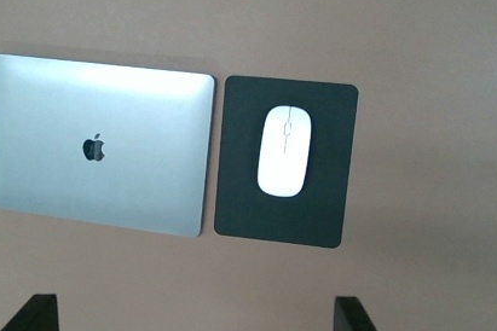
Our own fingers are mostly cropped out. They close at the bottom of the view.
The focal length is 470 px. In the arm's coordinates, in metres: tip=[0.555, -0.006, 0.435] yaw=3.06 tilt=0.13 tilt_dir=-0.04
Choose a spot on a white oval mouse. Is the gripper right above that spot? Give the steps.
White oval mouse: at (282, 151)
Going straight down, the gripper lands at: (260, 161)
Error right in the image: about 0.027 m
Error up in the image: about 0.013 m
Image right, in the arm's axes = (cos(yaw), sin(yaw)) = (cos(3.06), sin(3.06)) = (-0.997, 0.082)
Image up, in the arm's axes = (-sin(yaw), cos(yaw)) = (-0.082, -0.997)
Move = error right * image right + error up * image up = 0.027 * (-0.997, 0.082) + 0.013 * (-0.082, -0.997) = (-0.028, -0.011) m
Target = tip + move = (0.555, -0.006) + (-0.028, -0.011) = (0.527, -0.017) m
Distance to move = sqrt((-0.028)^2 + (-0.011)^2) = 0.030 m
Lined up (within 0.02 m)? 0.030 >= 0.02, so no
